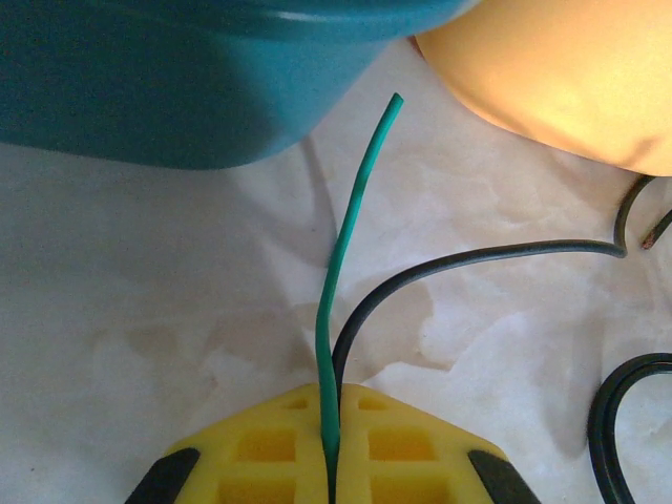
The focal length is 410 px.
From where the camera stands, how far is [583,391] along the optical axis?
0.127m

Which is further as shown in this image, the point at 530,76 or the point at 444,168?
the point at 444,168

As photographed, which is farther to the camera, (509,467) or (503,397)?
(503,397)

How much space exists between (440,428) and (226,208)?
67 millimetres

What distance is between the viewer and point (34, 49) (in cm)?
5.1

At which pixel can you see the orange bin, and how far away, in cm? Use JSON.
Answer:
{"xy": [567, 74], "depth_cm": 10.2}

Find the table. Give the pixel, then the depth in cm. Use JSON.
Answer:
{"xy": [126, 305], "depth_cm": 8.7}

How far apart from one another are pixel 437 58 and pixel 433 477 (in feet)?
0.375

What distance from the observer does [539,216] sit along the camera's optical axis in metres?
0.138

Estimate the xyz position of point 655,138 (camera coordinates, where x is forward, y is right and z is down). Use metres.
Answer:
(0.122, 0.098, -0.035)

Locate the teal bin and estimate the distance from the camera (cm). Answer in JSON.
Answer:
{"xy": [158, 84], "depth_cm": 5.6}

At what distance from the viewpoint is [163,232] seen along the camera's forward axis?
0.093 m

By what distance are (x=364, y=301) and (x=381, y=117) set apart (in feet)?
0.185

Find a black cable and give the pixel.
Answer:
(473,257)

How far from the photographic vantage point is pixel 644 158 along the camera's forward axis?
0.453ft

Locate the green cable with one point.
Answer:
(343, 240)

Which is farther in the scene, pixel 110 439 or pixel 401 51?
pixel 401 51

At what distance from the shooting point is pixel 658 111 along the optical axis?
10.9cm

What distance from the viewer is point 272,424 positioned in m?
0.072

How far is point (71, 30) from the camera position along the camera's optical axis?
0.046 meters

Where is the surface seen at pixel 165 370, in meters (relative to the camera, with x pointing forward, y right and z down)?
(0.086, -0.034, 0.024)

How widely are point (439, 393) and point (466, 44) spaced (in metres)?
0.094
